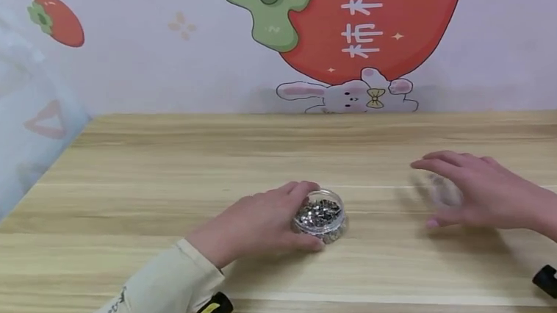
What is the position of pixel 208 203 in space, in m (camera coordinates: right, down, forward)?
(-0.094, 0.071, 0.511)

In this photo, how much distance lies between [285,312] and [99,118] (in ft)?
1.662

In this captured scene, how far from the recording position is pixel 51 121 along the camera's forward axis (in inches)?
26.26

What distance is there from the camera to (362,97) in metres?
0.574

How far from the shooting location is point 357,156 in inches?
21.37

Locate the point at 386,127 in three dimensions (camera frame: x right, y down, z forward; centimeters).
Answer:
(18.8, -5.7, 57.9)

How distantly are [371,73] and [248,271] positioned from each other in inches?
14.20

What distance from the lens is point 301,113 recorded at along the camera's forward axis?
63.6cm

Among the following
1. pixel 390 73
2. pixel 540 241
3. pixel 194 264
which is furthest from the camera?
pixel 390 73

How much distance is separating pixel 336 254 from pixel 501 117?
0.392 meters

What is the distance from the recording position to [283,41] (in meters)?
0.509

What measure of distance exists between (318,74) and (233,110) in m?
0.180

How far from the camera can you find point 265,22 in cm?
49.4

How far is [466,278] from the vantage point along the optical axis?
1.256 feet

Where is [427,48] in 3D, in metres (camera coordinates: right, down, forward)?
(0.224, -0.180, 0.481)

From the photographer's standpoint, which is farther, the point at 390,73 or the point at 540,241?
the point at 390,73

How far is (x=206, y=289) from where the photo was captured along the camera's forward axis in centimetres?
34.6

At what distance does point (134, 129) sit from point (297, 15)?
1.229 ft

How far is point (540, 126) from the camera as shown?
0.516 m

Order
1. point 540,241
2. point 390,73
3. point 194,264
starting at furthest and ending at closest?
1. point 390,73
2. point 540,241
3. point 194,264

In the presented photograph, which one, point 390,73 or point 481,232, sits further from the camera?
point 390,73

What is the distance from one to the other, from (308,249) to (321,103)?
0.954ft

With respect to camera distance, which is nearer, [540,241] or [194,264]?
[194,264]
